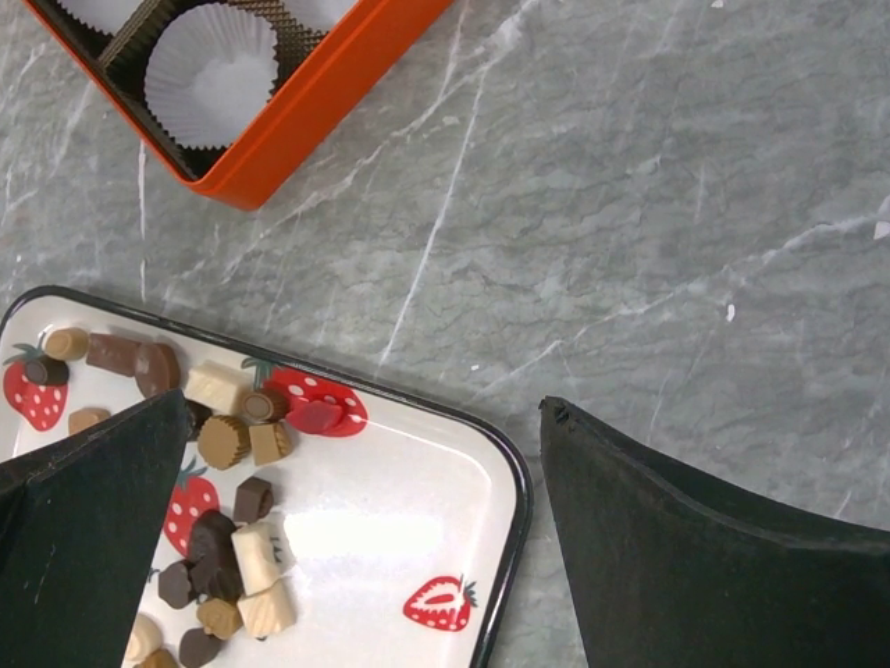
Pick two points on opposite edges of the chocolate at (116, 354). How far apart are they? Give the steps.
Real size: about 3.0 cm
Opposite edges: (89, 348), (135, 359)
Apparent size = sqrt((135 - 89)^2 + (359 - 348)^2) = 47 px
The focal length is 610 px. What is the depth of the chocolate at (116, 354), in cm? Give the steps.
Depth = focal length * real size / apparent size = 610 * 3.0 / 47 = 38.9 cm
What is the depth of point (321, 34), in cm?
32.0
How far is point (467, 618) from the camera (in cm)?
32.8
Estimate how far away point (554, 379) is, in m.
0.319
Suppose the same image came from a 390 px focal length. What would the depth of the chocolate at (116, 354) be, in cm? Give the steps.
Depth = focal length * real size / apparent size = 390 * 3.0 / 47 = 24.9 cm
